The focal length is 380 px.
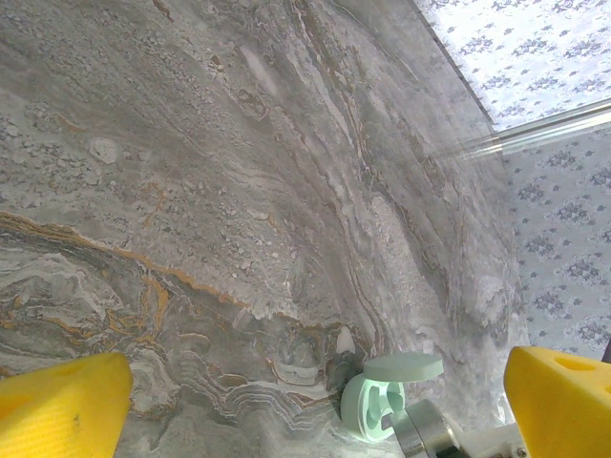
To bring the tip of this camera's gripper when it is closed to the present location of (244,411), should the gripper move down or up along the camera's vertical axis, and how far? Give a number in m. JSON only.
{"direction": "down", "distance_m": 0.052}

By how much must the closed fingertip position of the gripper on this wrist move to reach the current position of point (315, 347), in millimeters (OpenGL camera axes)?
(2, -36, -131)

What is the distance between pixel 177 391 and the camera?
0.153 meters

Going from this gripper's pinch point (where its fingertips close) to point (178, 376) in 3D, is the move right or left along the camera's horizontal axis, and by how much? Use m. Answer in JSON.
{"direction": "left", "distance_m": 0.056}

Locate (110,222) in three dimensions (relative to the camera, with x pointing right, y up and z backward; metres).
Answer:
(-0.077, 0.003, -0.144)

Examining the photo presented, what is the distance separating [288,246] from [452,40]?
0.527 m

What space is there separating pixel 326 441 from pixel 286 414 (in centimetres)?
3.9

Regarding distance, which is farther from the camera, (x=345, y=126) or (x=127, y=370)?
(x=345, y=126)

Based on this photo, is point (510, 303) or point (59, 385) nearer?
point (59, 385)

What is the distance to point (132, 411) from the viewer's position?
139mm

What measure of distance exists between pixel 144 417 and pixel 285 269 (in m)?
0.102

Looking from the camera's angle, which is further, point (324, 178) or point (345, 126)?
point (345, 126)

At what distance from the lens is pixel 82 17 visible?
0.149 metres

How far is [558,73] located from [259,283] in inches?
28.23

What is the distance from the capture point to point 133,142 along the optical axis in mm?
157

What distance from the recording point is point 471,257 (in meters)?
0.491

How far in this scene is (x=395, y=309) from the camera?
30.8 centimetres

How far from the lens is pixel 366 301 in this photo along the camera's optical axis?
27.5cm

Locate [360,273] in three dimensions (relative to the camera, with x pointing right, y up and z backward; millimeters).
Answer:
(37, -32, -276)

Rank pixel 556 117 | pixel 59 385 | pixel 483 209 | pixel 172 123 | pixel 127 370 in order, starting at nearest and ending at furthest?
pixel 59 385, pixel 127 370, pixel 172 123, pixel 483 209, pixel 556 117

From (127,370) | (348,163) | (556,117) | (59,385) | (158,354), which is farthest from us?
(556,117)

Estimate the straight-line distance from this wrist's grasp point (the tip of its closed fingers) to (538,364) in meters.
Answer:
0.050

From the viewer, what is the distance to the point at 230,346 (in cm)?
17.7

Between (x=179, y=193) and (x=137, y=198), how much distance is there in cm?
2.0

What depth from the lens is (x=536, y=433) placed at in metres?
0.081

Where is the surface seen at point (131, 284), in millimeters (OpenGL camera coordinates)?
(-70, -22, -146)

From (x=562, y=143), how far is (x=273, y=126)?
0.786 m
